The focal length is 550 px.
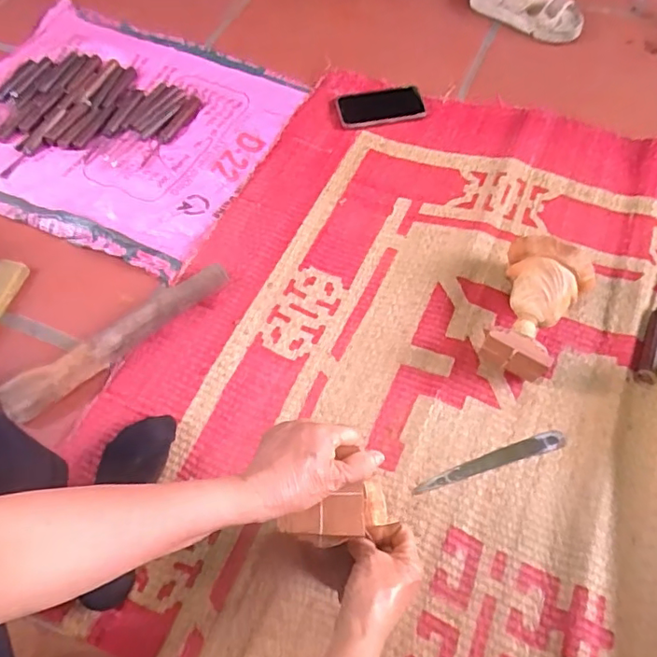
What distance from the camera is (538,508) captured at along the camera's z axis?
0.632 meters

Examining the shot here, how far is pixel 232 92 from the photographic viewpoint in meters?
0.966

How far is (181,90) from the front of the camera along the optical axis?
0.968 meters

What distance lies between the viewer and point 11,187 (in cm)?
88.8

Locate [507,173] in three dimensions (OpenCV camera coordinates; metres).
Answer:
(0.279, -0.242, 0.850)

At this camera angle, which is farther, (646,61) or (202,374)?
(646,61)

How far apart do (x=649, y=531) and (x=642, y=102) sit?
0.702 m

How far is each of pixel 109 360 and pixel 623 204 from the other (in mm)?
768

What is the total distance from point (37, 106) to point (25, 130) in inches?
2.43

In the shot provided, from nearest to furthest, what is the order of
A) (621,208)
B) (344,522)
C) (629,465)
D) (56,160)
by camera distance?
1. (344,522)
2. (629,465)
3. (621,208)
4. (56,160)

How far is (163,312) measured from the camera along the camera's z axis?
731 mm

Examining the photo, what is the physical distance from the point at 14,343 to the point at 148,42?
63.3cm

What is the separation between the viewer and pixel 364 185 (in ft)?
2.820

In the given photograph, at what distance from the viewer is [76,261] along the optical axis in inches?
32.20

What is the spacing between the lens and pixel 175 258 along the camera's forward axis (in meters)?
0.799

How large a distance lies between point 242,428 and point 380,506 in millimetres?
196

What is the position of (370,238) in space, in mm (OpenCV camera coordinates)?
(63, -135, 815)

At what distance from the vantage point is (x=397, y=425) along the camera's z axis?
686 millimetres

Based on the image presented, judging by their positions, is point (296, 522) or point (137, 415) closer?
point (296, 522)

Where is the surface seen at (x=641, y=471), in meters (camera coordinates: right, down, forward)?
(0.364, 0.167, 0.634)

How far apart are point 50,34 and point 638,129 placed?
105.7 centimetres

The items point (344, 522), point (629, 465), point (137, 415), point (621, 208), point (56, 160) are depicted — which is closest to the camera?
point (344, 522)
